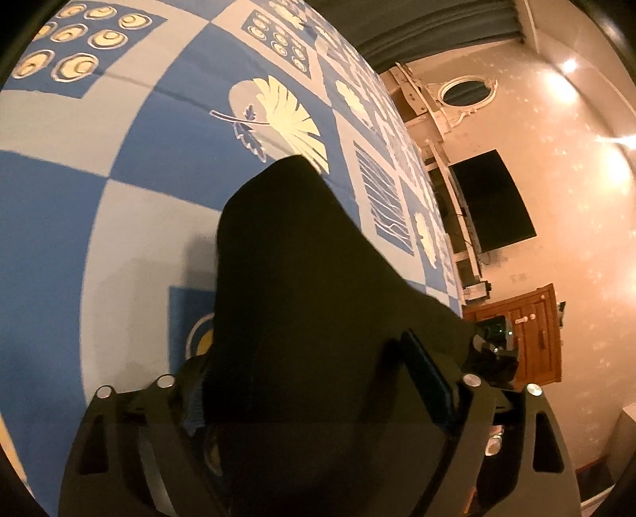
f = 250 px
Question: Find the blue-and-grey patterned bedspread and give the pixel. If something is missing from the image, reply "none".
Answer: column 119, row 191

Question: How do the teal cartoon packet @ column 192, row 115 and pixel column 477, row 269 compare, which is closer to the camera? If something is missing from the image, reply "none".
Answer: none

Question: How far do you reckon pixel column 476, row 210 is from pixel column 442, row 269? Use m.
Answer: 1.43 m

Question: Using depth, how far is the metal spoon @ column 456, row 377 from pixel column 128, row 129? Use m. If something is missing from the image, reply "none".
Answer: none

